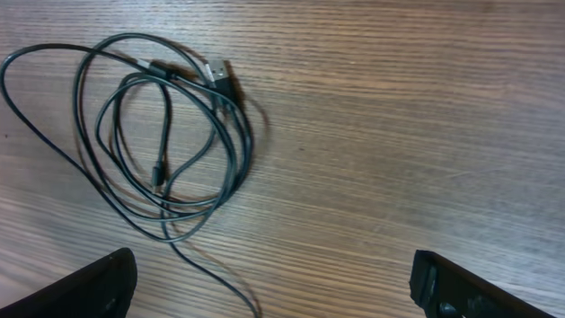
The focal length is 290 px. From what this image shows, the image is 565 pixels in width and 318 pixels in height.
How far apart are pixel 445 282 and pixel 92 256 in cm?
34.0

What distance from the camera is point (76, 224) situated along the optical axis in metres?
0.293

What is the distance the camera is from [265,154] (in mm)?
215

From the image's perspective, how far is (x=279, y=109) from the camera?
0.201 meters

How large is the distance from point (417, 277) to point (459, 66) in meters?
0.130

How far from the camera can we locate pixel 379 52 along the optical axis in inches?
6.89

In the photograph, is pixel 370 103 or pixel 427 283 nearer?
pixel 427 283

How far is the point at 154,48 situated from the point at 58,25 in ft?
0.278

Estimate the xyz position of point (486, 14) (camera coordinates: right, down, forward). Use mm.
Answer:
(110, -78, 157)

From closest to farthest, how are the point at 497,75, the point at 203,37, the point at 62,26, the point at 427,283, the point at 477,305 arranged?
the point at 477,305 < the point at 427,283 < the point at 497,75 < the point at 203,37 < the point at 62,26

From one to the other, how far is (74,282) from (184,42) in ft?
0.574

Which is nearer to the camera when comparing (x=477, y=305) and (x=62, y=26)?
(x=477, y=305)

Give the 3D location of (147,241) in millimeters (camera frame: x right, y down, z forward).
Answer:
(-128, 79, 275)

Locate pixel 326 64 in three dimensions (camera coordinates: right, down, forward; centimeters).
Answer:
(2.8, -6.0, 18.4)

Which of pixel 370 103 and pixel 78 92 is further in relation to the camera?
pixel 78 92

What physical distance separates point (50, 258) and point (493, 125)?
17.15 inches

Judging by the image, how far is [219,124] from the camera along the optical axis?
0.696 feet

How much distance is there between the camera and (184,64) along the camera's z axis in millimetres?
207

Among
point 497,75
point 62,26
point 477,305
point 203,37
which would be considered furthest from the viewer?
point 62,26

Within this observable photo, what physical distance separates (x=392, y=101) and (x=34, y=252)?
1.337 ft

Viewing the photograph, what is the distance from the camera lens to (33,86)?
0.809 feet

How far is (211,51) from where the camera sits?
0.654ft

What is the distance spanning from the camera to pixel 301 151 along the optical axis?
0.208 metres
